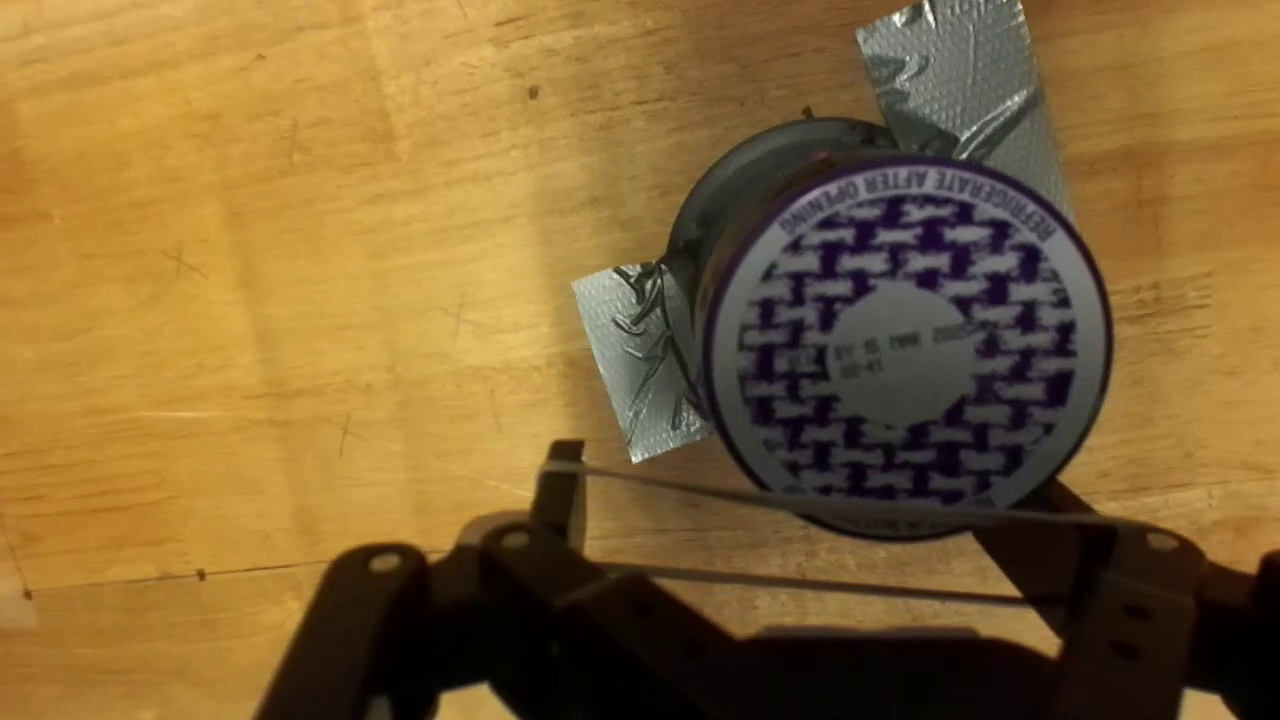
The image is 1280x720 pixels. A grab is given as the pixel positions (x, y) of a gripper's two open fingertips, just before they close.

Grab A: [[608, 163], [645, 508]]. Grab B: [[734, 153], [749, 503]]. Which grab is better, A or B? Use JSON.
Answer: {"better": "B", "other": "misses"}

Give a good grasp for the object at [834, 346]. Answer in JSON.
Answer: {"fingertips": [[718, 461], [1036, 184]]}

